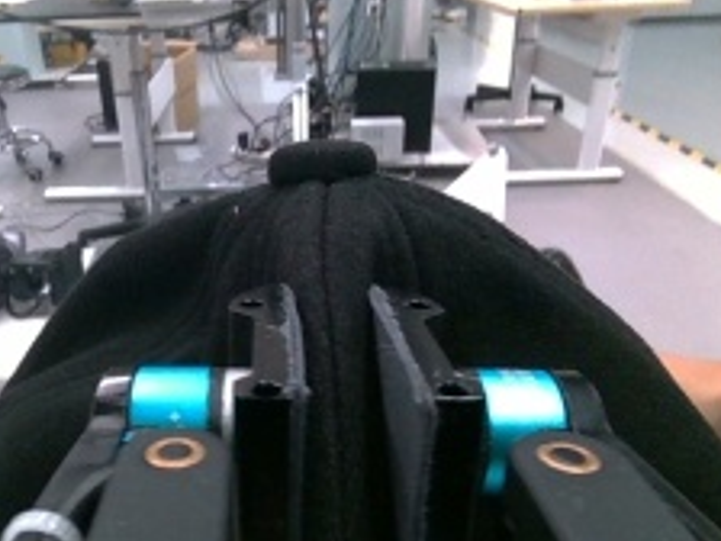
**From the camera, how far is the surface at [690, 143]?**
Its depth is about 3351 mm.

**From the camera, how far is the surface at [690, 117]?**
Its depth is about 3713 mm.

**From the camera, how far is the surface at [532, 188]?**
Its depth is about 2852 mm.

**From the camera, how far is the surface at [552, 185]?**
Its depth is about 2880 mm.

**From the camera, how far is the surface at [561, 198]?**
Its depth is about 2765 mm.

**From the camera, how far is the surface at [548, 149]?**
Its depth is about 3230 mm.

